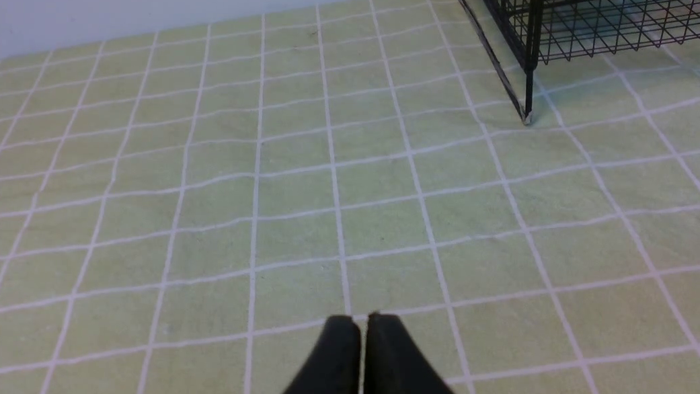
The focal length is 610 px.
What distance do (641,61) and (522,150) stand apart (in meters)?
0.127

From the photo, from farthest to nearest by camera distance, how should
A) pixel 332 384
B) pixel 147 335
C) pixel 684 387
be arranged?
pixel 147 335
pixel 684 387
pixel 332 384

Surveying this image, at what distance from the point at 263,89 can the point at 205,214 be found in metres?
0.136

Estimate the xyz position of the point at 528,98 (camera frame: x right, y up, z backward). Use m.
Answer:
(0.112, 0.062, -0.382)

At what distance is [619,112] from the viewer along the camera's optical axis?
1.263 ft

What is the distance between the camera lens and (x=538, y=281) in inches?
11.73

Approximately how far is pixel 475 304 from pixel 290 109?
212 millimetres

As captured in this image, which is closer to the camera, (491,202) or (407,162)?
(491,202)

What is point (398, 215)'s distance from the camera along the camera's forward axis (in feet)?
1.130

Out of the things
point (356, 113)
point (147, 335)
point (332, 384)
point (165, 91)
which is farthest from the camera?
point (165, 91)

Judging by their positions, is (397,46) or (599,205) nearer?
(599,205)

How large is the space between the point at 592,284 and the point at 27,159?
0.378 metres

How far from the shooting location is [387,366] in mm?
92

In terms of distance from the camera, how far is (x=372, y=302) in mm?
302

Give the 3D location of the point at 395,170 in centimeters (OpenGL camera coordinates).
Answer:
(2.8, 1.6, -37.3)

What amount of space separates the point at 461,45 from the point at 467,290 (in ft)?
0.772

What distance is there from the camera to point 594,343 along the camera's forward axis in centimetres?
26.9

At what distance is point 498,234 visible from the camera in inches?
12.77

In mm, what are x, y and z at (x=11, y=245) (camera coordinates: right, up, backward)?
(-203, -29, -365)

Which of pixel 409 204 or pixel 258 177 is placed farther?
pixel 258 177

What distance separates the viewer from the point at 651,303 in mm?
280

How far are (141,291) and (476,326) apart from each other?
0.579 ft

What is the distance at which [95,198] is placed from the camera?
1.275 feet
